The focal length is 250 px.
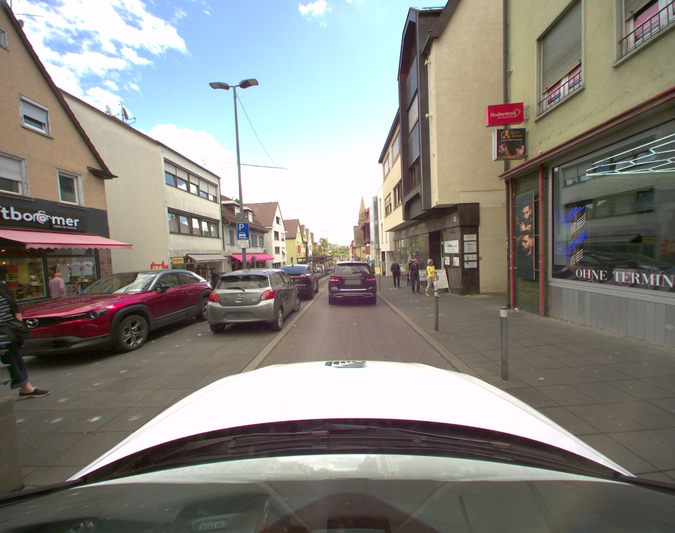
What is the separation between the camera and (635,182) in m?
6.66

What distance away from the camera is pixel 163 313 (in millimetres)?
5722

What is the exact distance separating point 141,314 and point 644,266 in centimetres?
916

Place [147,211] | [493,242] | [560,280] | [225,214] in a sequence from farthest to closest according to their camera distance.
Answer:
[225,214]
[147,211]
[493,242]
[560,280]

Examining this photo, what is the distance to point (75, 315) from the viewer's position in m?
4.20

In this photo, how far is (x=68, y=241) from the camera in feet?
33.0

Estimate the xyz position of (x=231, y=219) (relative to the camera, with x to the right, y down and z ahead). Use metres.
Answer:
(-11.71, -4.73, 26.83)

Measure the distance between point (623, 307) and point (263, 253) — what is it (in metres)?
36.3

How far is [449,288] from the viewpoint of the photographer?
11.4m

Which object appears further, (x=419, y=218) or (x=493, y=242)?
(x=419, y=218)

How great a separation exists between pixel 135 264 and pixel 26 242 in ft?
33.7

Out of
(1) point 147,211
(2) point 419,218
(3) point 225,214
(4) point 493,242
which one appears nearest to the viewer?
(4) point 493,242

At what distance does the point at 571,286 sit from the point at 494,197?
5926mm

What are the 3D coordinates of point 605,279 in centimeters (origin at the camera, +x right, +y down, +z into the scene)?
(475, 26, 455)

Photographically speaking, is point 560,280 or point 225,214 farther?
point 225,214

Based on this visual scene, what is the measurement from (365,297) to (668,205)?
2282cm

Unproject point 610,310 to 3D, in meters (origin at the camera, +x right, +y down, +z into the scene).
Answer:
(4.76, 0.80, 4.49)

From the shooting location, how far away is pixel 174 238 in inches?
725

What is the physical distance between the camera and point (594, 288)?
4.74 meters

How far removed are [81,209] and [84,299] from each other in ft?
36.2

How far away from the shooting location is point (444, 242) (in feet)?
38.5

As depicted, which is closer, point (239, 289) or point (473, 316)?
point (239, 289)

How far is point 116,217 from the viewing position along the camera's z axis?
1758 cm
